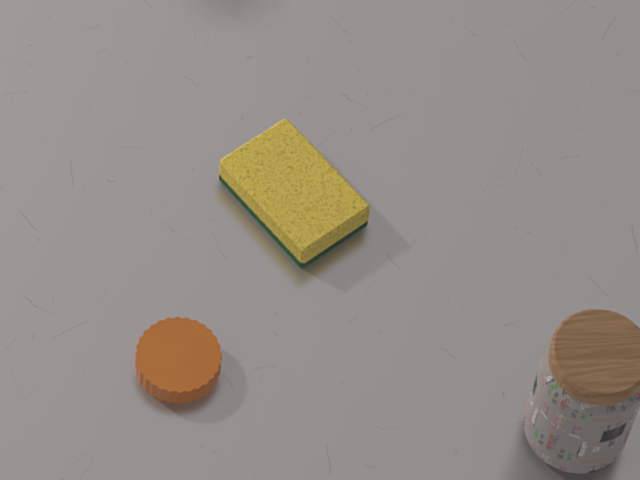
Question: How wide does the sponge measure?
Answer: 0.06m

Question: Tell me if the cap would slide into a 0.04m opening without touching the sides. Write 1 for yes and 0 for no.
Answer: 0

Question: Before I go further, how long is the sponge?
Answer: 0.10m

